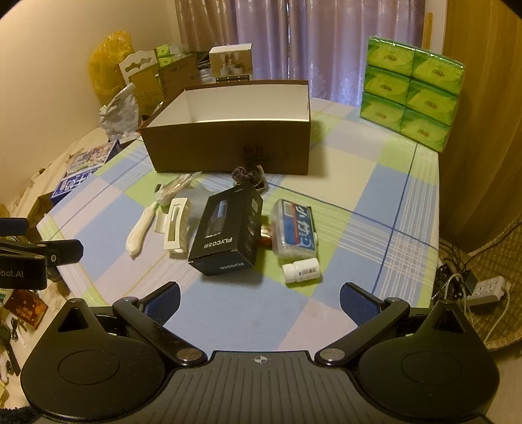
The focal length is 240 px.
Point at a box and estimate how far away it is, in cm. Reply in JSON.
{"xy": [227, 234], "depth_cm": 30.2}
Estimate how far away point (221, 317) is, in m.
0.296
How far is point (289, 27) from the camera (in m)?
1.166
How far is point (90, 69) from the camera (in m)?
1.142
